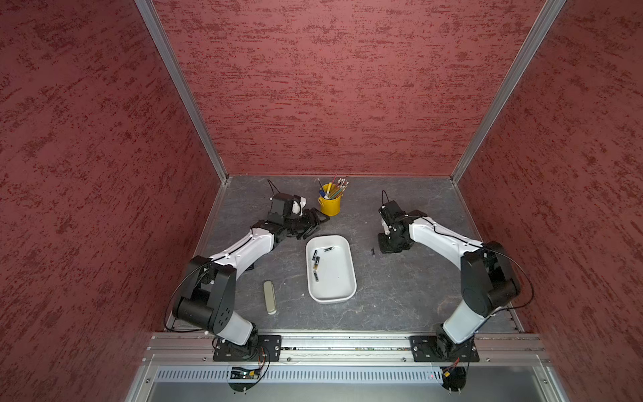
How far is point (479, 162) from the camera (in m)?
1.098
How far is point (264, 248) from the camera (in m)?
0.612
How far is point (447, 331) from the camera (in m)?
0.649
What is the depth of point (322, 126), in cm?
104.2
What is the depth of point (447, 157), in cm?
118.3
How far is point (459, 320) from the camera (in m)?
0.595
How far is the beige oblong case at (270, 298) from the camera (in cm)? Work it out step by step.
Physical size ~ 11.4 cm
Edges: (268, 280), (272, 315)
Size in the image = sqrt((272 - 268)**2 + (315 - 280)**2) = 35 px
Focal length ~ 240 px
Depth = focal length * physical size / size in the image = 240 * 11.4 / 35 = 78.2 cm
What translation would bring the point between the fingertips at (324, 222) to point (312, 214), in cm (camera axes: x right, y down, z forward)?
-3.7, -3.6, -7.8
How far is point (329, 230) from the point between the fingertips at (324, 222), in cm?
17.4
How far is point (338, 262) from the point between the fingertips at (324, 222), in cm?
17.7
